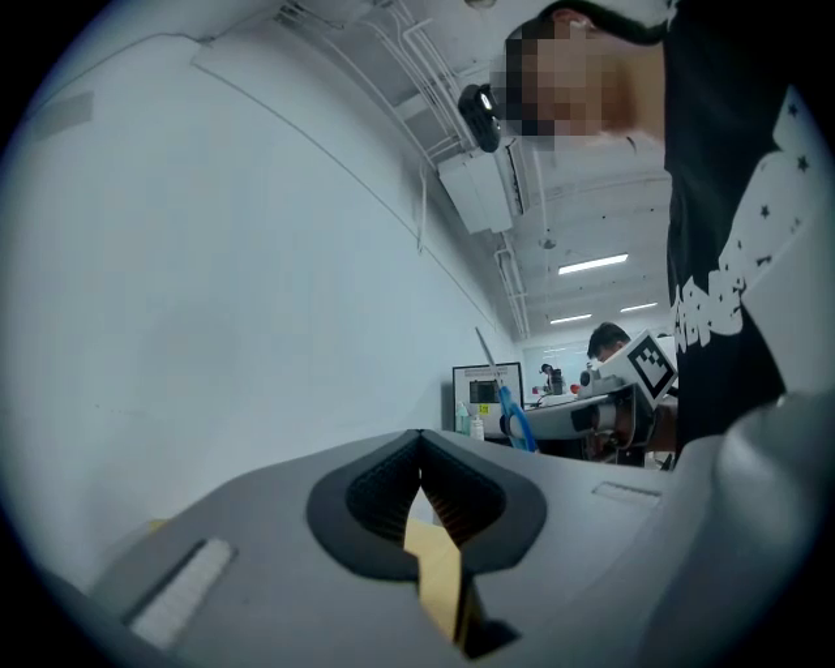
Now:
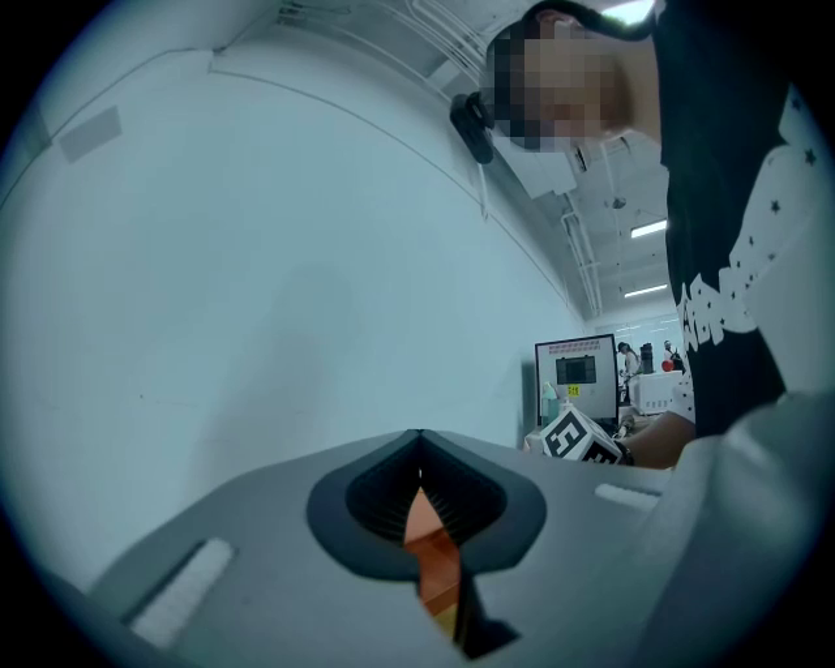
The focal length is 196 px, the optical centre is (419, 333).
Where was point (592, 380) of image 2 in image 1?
[499, 401]
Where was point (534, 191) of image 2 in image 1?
[473, 227]
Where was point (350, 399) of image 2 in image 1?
[275, 414]
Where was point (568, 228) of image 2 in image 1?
[500, 263]
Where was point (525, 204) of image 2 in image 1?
[463, 237]
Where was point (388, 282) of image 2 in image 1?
[315, 311]
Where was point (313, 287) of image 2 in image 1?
[248, 314]
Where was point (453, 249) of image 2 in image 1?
[381, 281]
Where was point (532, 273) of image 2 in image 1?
[461, 301]
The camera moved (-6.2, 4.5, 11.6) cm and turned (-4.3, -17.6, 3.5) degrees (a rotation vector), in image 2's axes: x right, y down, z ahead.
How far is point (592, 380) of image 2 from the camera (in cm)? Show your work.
In image 1: (499, 401)
Lens distortion: too large to triangulate
Depth ~ 75.8 cm
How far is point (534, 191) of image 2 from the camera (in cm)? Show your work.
In image 1: (473, 227)
Lens distortion: too large to triangulate
Depth ~ 164.9 cm
